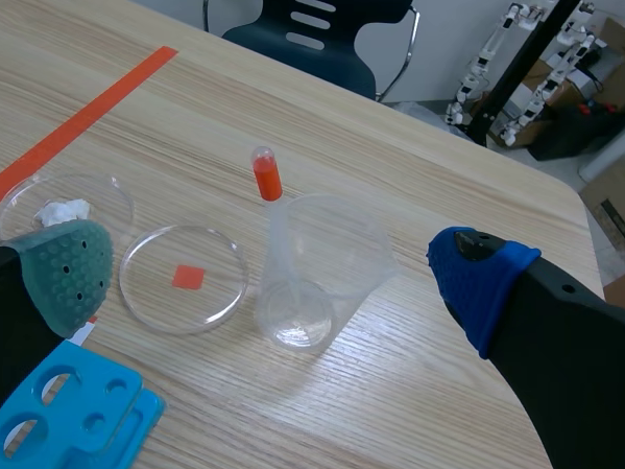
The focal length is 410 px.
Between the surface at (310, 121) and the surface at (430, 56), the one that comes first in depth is the surface at (310, 121).
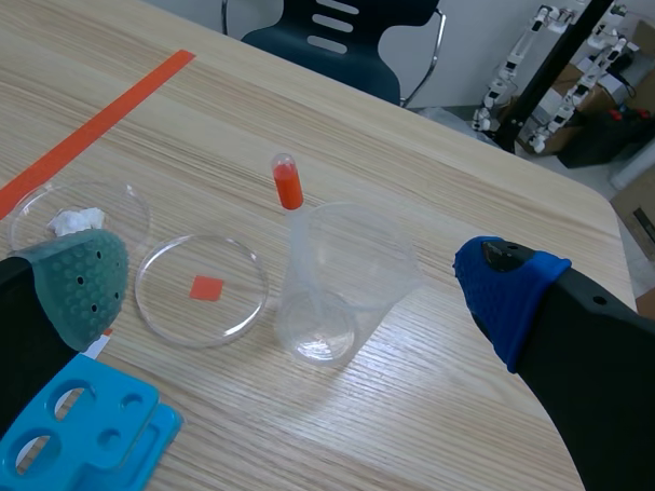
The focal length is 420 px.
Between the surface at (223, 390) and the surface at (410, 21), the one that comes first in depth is the surface at (223, 390).
